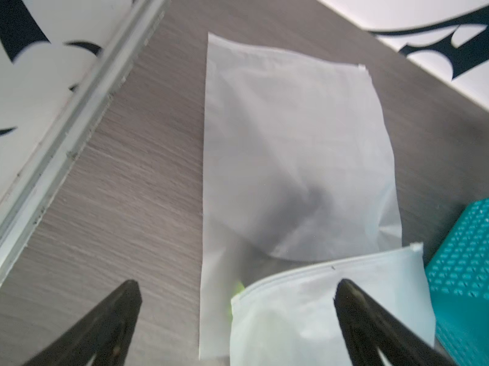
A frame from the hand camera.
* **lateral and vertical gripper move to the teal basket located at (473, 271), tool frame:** 25.3 cm to the right and 9.5 cm down
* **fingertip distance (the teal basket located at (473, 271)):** 28.4 cm
